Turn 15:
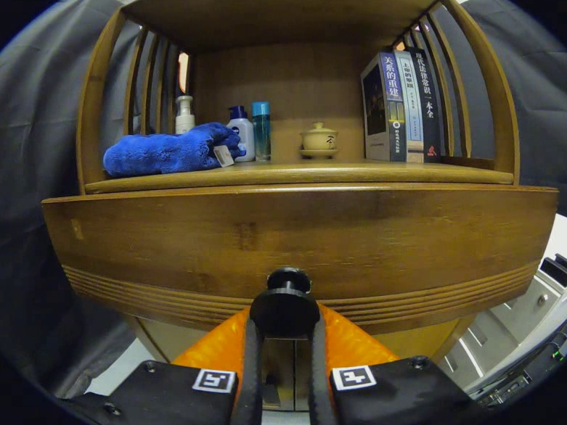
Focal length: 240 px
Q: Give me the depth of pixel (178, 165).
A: 259 mm.
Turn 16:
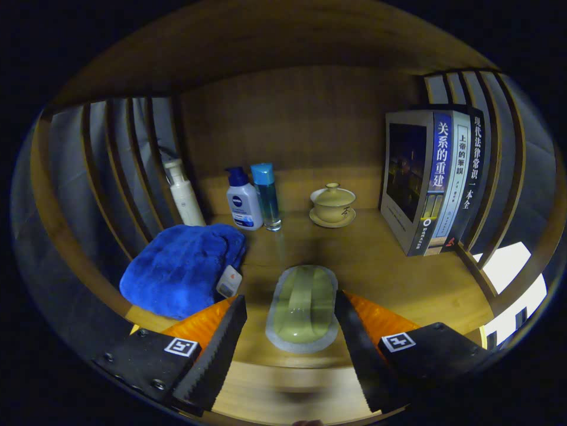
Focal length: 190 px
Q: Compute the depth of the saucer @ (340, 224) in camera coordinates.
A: 349 mm.
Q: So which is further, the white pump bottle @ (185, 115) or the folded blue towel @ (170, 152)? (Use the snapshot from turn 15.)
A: The white pump bottle.
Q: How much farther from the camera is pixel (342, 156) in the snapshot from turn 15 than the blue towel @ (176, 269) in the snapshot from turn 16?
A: 342 mm.
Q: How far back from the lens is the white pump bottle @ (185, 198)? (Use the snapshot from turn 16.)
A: 355 mm.
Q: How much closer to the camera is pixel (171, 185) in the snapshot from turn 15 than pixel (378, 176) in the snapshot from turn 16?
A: 148 mm.
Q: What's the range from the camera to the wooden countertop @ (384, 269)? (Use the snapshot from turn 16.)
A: 246 mm.
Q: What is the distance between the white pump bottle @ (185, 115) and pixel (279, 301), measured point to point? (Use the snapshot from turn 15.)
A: 510 mm.
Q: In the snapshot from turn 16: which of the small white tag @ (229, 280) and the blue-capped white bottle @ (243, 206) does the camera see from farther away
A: The blue-capped white bottle.
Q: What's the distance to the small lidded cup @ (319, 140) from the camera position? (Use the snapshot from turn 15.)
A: 462 mm.
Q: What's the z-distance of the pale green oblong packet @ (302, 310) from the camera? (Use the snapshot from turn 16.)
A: 157 mm.
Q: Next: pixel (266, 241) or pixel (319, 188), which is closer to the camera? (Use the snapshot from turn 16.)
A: Pixel (266, 241).
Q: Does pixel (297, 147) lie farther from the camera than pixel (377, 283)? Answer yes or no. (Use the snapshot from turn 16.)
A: Yes.
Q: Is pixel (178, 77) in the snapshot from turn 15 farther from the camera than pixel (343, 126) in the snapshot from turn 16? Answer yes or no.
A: Yes.
